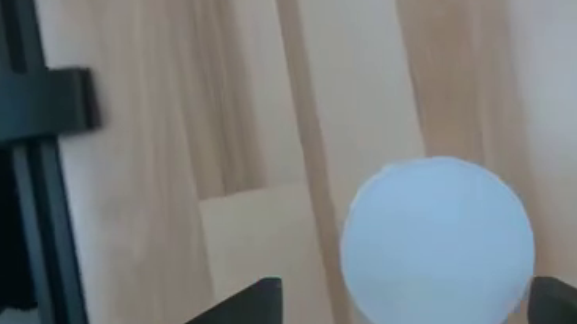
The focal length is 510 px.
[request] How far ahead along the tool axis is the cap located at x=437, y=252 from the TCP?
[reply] Approximately 0.013 m.
